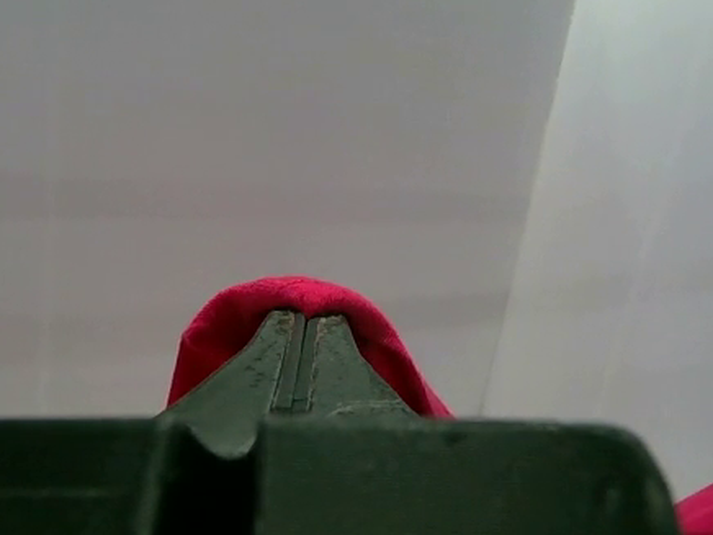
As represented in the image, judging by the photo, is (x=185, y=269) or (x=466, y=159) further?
(x=466, y=159)

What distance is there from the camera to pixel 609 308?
3.507 feet

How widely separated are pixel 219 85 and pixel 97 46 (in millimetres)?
160

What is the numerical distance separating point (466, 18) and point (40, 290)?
2.438 ft

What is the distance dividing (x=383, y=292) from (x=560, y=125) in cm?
43.4

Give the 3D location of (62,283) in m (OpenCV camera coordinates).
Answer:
(-0.376, 0.021, 0.809)

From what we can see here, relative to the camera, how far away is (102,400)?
34.93 inches

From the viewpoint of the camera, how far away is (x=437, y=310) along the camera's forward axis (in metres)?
1.172

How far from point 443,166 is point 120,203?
1.730ft

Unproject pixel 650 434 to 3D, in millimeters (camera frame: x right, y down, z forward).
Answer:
(453, 257, 1013)

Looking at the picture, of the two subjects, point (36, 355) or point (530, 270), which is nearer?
point (36, 355)

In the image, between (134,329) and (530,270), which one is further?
(530,270)

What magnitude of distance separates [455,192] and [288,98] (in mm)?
358

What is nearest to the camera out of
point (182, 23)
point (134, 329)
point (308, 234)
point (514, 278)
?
point (182, 23)

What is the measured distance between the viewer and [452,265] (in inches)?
45.48

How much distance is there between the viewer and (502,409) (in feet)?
4.176

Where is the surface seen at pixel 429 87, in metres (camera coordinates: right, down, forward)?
(0.115, -0.285, 1.010)

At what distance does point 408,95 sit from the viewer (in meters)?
0.994

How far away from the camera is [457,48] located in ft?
3.322

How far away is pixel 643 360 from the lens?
3.348 ft

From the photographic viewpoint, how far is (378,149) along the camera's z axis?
0.996 meters

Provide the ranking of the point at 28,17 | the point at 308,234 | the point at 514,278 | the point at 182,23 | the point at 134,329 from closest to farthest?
the point at 28,17 < the point at 182,23 < the point at 134,329 < the point at 308,234 < the point at 514,278

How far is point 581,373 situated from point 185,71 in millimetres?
805
